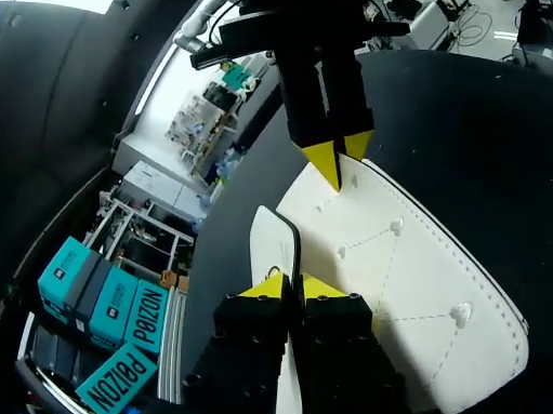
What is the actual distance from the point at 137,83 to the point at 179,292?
4.742 metres

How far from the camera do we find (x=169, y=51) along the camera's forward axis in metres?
3.678

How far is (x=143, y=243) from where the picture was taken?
10.055 feet

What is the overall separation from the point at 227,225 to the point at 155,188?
409.0 cm

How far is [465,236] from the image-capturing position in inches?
3.80

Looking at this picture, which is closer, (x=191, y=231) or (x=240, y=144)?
(x=240, y=144)

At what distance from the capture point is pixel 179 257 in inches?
140.20

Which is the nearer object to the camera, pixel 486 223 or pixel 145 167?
pixel 486 223

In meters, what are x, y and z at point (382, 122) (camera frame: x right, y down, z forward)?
(0.108, -0.086, 0.205)

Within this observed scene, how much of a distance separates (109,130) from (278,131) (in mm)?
5331

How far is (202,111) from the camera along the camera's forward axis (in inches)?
178.93

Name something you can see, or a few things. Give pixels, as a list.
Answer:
- bag [412,283]

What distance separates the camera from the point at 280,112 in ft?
1.860

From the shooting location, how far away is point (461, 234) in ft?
0.326

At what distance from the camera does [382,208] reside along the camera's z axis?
0.099 metres

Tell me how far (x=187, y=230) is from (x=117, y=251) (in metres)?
1.371

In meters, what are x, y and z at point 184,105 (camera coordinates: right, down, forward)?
(-2.084, -2.218, 4.448)

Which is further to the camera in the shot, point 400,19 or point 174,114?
point 174,114
